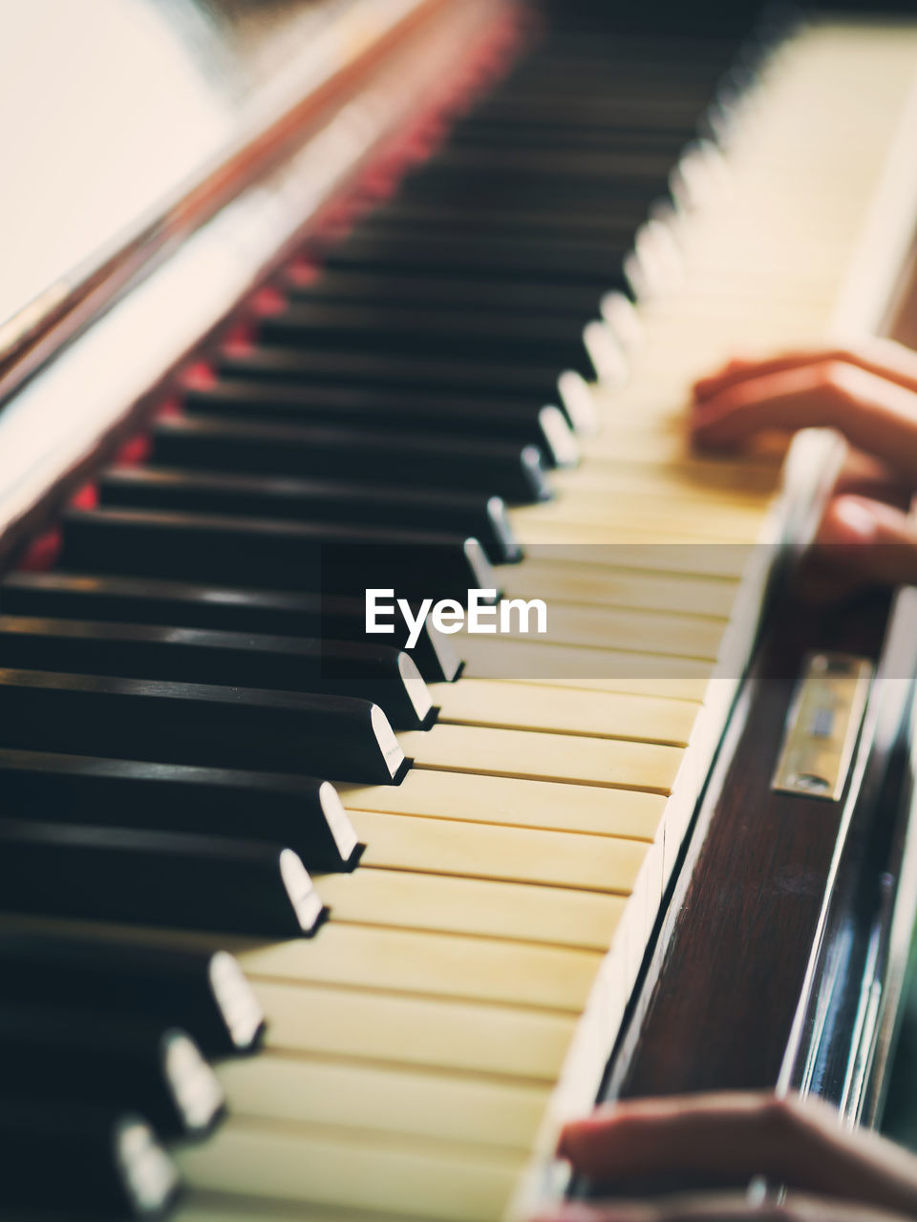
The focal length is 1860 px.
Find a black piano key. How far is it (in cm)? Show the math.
Pixel: (274, 554)
Edges: (65, 536), (490, 568)
Span in pixels = √((490 − 65)² + (568 − 536)²) = 426 px
Real span ≈ 8.0 cm
Depth = focal length × real span / span in pixels = 1860 × 8.0 / 426 = 34.9 cm
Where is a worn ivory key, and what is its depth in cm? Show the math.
Pixel: (514, 803)
Edges: (337, 789), (660, 812)
Span in pixels = √((660 − 337)² + (812 − 789)²) = 324 px
Real span ≈ 5.2 cm
Depth = focal length × real span / span in pixels = 1860 × 5.2 / 324 = 29.9 cm
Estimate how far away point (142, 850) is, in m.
0.28
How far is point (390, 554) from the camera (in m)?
0.35
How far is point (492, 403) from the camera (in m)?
0.39
